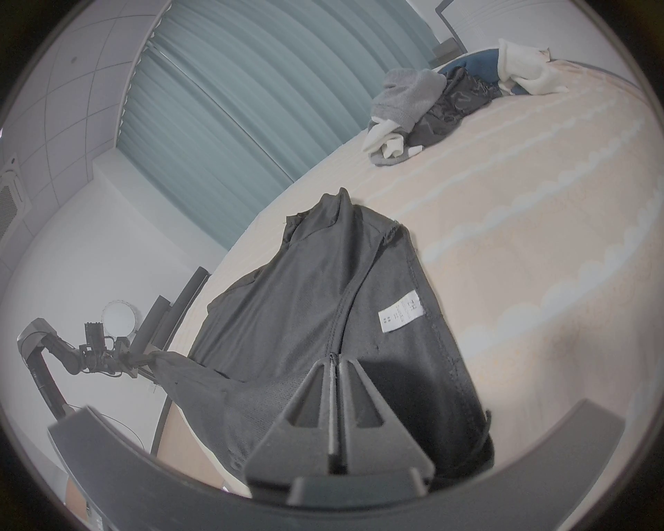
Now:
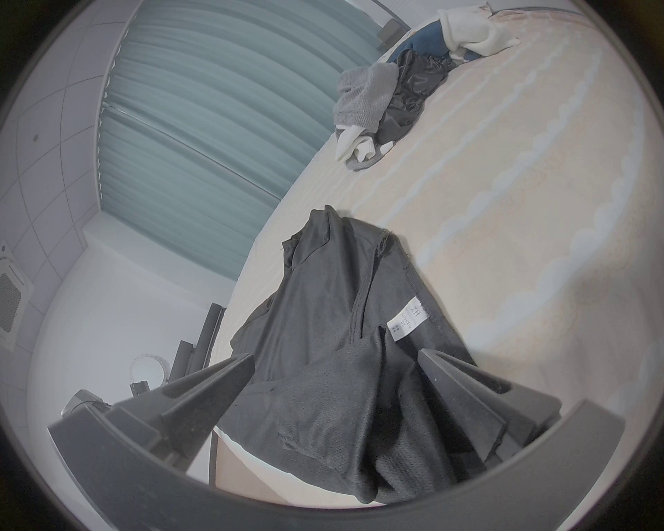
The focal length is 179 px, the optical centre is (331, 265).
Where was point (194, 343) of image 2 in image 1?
[172, 302]
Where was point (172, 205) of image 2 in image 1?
[186, 159]
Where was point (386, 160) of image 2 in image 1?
[411, 162]
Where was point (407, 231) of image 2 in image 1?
[418, 228]
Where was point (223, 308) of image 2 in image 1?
[209, 274]
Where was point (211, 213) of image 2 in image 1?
[223, 177]
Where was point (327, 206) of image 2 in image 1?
[342, 189]
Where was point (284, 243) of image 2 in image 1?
[289, 217]
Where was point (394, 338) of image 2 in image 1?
[383, 330]
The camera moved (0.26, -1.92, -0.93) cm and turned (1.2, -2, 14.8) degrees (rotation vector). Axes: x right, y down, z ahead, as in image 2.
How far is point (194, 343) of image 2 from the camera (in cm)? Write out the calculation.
In image 1: (172, 302)
Lens distortion: too large to triangulate
Depth ≈ 184.2 cm
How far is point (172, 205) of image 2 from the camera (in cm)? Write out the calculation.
In image 1: (186, 159)
Lens distortion: too large to triangulate
Depth ≈ 155.0 cm
